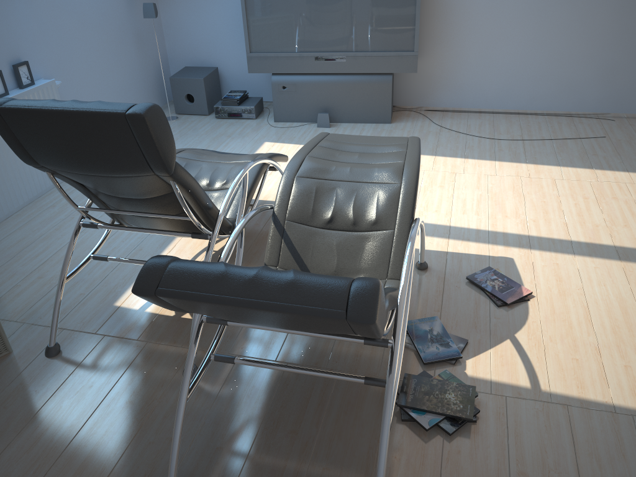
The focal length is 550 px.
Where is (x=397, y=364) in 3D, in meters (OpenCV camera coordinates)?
(0.28, 0.44, 1.95)

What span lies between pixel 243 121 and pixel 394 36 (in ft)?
5.79

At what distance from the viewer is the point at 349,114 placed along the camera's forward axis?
5579 millimetres

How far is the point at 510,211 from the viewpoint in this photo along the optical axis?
12.7 ft

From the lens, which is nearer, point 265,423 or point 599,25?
point 265,423

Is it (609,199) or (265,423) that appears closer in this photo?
(265,423)

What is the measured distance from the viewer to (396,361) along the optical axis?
195 centimetres

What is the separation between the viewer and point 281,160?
3794 mm

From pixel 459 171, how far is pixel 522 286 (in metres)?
1.65

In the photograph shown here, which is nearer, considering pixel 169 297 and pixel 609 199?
pixel 169 297

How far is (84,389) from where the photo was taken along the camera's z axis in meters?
2.55

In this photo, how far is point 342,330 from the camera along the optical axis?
1.65 m

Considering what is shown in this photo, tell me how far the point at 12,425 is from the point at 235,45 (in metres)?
4.70

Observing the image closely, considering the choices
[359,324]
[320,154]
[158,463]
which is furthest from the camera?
[320,154]

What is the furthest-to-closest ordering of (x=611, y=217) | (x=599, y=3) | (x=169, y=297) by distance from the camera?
(x=599, y=3)
(x=611, y=217)
(x=169, y=297)

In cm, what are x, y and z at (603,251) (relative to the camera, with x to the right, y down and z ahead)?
(174, 8, 336)

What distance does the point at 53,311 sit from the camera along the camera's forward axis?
276 cm

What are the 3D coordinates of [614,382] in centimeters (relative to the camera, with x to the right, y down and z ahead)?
(132, 64, 245)

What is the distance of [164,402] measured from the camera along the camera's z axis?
246 cm

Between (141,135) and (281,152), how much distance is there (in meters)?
2.93

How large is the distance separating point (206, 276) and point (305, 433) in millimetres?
995

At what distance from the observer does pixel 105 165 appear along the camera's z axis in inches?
91.1

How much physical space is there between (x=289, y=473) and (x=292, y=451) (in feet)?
0.32
